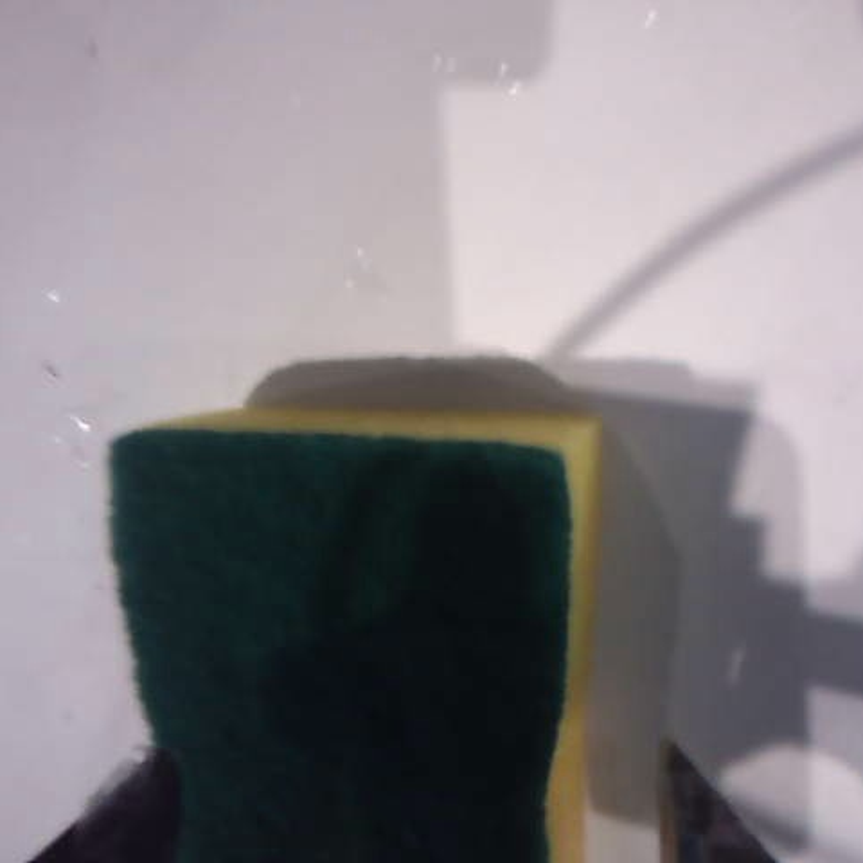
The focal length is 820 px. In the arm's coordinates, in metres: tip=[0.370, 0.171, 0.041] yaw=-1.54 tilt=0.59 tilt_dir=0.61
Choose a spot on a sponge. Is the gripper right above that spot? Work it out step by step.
Sponge: pixel (356, 588)
Going straight down, the gripper lands at: (456, 713)
Gap right in the image ≈ -0.014 m
Gap up in the image ≈ 0.015 m
Image right, in the arm's axes = (cos(yaw), sin(yaw)) = (cos(-1.54), sin(-1.54)) = (0.031, -1.000)
Image up, in the arm's axes = (-sin(yaw), cos(yaw)) = (1.000, 0.031)
Move = gap right * image right + gap up * image up = -0.014 * (0.031, -1.000) + 0.015 * (1.000, 0.031) = (0.015, 0.014) m
New position = tip + move = (0.370, 0.171) + (0.015, 0.014) = (0.385, 0.185) m
Distance to move = sqrt(0.015^2 + 0.014^2) = 0.021 m
Lined up (within 0.02 m)? 0.021 >= 0.02, so no
